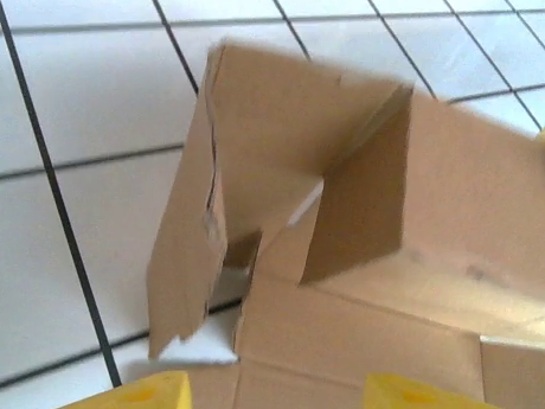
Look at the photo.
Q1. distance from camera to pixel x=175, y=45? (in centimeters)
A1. Around 32.1 centimeters

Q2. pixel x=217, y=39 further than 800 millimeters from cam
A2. No

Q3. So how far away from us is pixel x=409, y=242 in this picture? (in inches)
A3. Around 4.4 inches

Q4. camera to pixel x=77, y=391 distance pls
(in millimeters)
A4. Around 197 millimeters

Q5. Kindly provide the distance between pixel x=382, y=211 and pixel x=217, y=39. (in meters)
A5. Around 0.254 meters

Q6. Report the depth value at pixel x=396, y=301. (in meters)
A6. Around 0.257 meters

